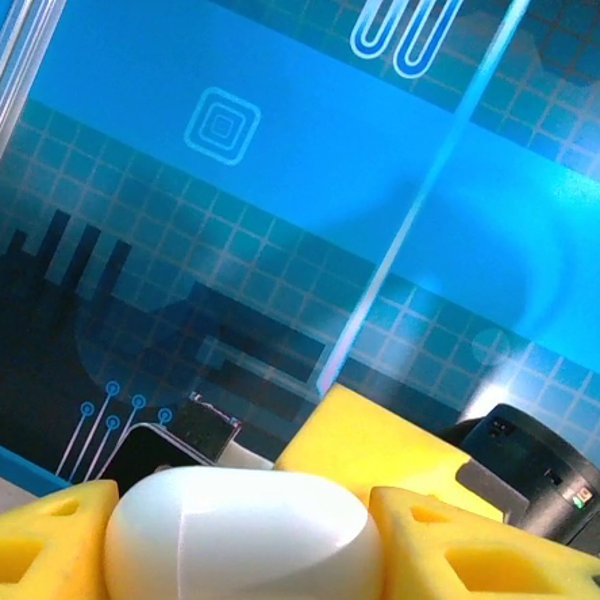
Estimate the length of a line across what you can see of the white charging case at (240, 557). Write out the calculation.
Actual size ≈ 3.9 cm
Edge pixels: (106, 557), (380, 557)
Size in pixels = 380 − 106 = 274 px
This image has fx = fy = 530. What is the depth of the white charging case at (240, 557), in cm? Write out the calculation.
Depth = focal length × actual size ÷ size in pixels = 530 × 3.9 ÷ 274 = 7.5 cm
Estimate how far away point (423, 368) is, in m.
0.620
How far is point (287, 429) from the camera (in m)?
0.638
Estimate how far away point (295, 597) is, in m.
0.070
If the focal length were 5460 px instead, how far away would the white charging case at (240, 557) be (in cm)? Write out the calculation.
Depth = focal length × actual size ÷ size in pixels = 5460 × 3.9 ÷ 274 = 77.7 cm
